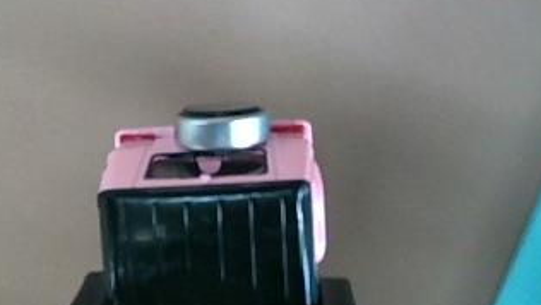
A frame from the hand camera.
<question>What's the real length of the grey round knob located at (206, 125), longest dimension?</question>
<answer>About 20 millimetres.</answer>
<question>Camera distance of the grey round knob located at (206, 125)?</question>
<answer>About 147 millimetres.</answer>
